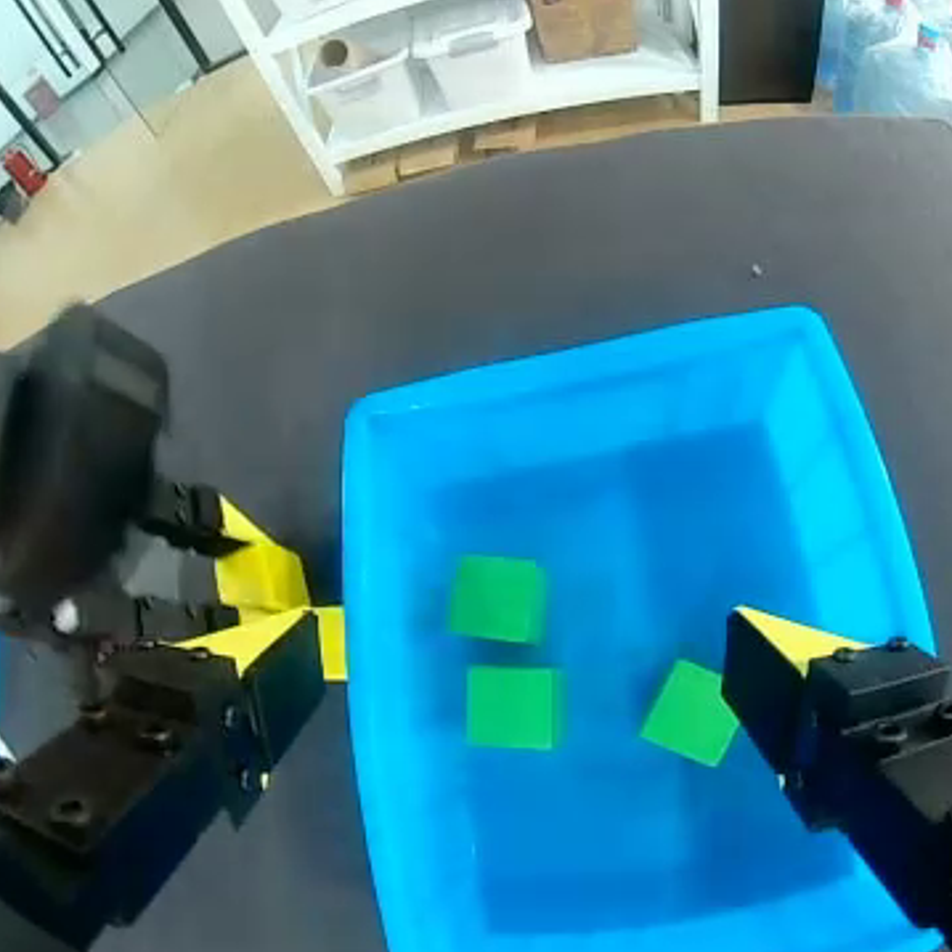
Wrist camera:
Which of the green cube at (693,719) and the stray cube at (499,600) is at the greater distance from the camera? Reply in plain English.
It's the stray cube.

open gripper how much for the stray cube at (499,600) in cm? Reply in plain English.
About 3.3 cm, judging by the image.

